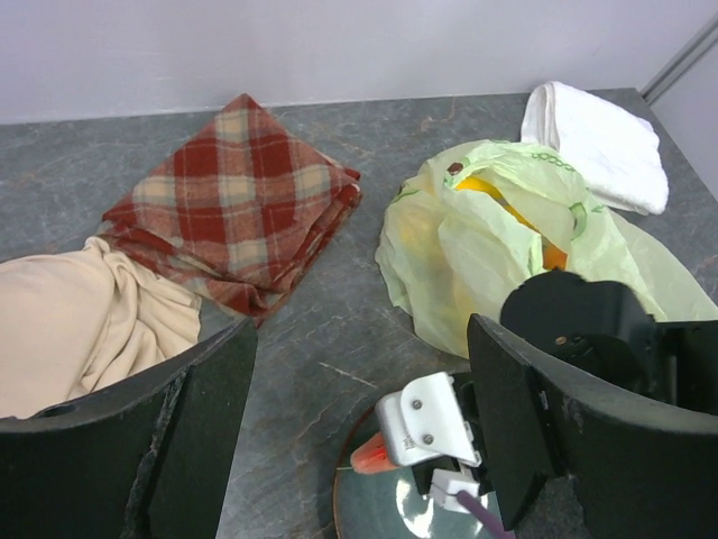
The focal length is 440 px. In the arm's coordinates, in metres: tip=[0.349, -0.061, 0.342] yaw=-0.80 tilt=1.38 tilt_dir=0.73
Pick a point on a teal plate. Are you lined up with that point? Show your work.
Teal plate: at (377, 505)
Spot straight below the gripper: (296, 446)
Error right in the picture ≈ 0.080 m
Error up in the picture ≈ -0.053 m
Picture right, in the arm's axes = (cos(yaw), sin(yaw)) = (cos(-0.80), sin(-0.80)) = (0.697, -0.717)
Picture up, in the arm's axes = (-sin(yaw), cos(yaw)) = (0.717, 0.697)
Move = error right × picture right + error up × picture up = 0.080 × (0.697, -0.717) + (-0.053) × (0.717, 0.697) = (0.018, -0.094) m
New position = tip + move = (0.349, -0.061) + (0.018, -0.094) = (0.367, -0.155) m
Length of the move = √(0.018² + (-0.094)²) = 0.096 m
Lined up (within 0.02 m)? 0.096 ≥ 0.02, so no
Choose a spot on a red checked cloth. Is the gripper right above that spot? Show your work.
Red checked cloth: at (232, 218)
Spot straight below the gripper: (296, 446)
Error right in the picture ≈ -0.093 m
Error up in the picture ≈ 0.241 m
Picture right, in the arm's axes = (cos(yaw), sin(yaw)) = (cos(-0.80), sin(-0.80)) = (0.697, -0.717)
Picture up, in the arm's axes = (-sin(yaw), cos(yaw)) = (0.717, 0.697)
Move = error right × picture right + error up × picture up = -0.093 × (0.697, -0.717) + 0.241 × (0.717, 0.697) = (0.108, 0.235) m
New position = tip + move = (0.349, -0.061) + (0.108, 0.235) = (0.457, 0.174) m
Length of the move = √(0.108² + 0.235²) = 0.259 m
Lined up (within 0.02 m)? 0.259 ≥ 0.02, so no
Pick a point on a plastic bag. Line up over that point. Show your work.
Plastic bag: at (460, 247)
Spot straight below the gripper: (296, 446)
Error right in the picture ≈ 0.126 m
Error up in the picture ≈ 0.154 m
Picture right, in the arm's axes = (cos(yaw), sin(yaw)) = (cos(-0.80), sin(-0.80)) = (0.697, -0.717)
Picture up, in the arm's axes = (-sin(yaw), cos(yaw)) = (0.717, 0.697)
Move = error right × picture right + error up × picture up = 0.126 × (0.697, -0.717) + 0.154 × (0.717, 0.697) = (0.198, 0.017) m
New position = tip + move = (0.349, -0.061) + (0.198, 0.017) = (0.547, -0.044) m
Length of the move = √(0.198² + 0.017²) = 0.199 m
Already lined up (within 0.02 m)? 0.199 ≥ 0.02, so no
